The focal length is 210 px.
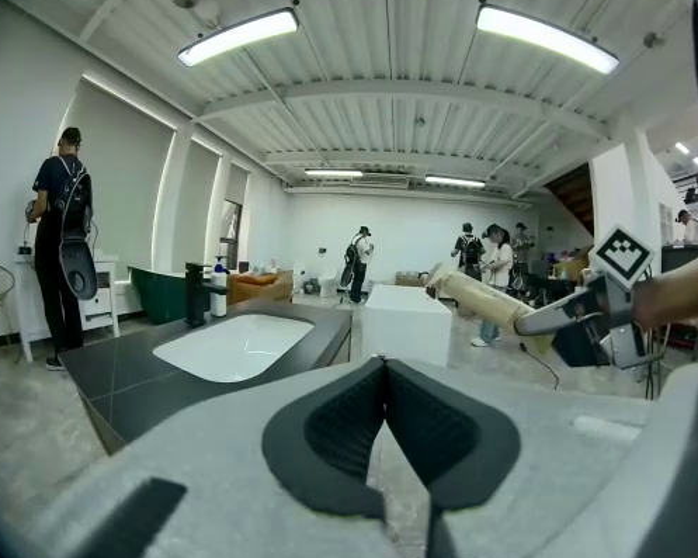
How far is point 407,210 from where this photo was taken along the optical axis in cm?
470.4

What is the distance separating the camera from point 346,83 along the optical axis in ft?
5.982

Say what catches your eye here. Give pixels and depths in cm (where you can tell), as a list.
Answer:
- tube (472,297): 28.0 cm
- worktop (125,374)

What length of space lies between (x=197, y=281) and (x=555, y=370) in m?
2.835

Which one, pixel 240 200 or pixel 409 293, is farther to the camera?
pixel 240 200

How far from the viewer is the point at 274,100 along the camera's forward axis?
6.632 feet

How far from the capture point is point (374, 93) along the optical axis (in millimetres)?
1777

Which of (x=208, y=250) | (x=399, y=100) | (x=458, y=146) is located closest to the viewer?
(x=399, y=100)

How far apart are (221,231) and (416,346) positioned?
418.1 cm

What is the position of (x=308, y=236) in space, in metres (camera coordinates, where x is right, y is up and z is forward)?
(-1.043, 1.051, 5.325)

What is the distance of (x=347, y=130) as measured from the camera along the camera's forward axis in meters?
2.932

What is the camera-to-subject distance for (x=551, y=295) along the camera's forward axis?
246.8cm

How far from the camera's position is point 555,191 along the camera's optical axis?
298.1cm

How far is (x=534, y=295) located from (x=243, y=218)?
19.489ft

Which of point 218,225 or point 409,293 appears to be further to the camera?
point 218,225

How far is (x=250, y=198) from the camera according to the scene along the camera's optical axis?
4218 mm

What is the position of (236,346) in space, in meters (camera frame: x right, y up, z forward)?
(-0.292, -0.176, 0.529)

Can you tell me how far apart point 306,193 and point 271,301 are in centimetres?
491.8
